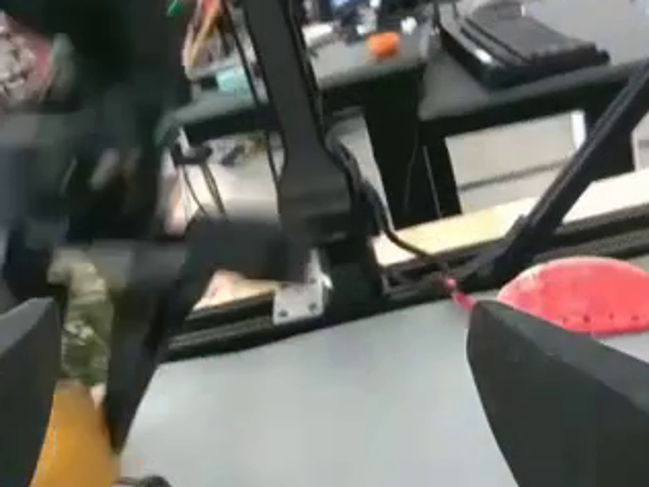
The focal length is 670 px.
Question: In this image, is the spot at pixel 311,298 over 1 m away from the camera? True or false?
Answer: false

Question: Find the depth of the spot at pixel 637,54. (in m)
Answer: 0.951 m

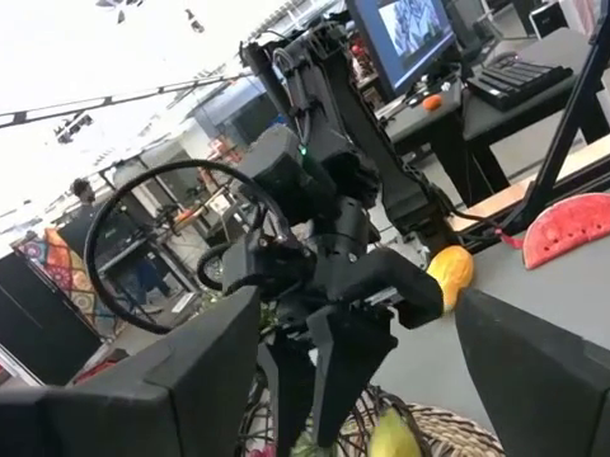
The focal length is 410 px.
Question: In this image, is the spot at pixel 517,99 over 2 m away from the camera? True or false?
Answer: false

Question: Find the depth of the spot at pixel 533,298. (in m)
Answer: 0.480 m

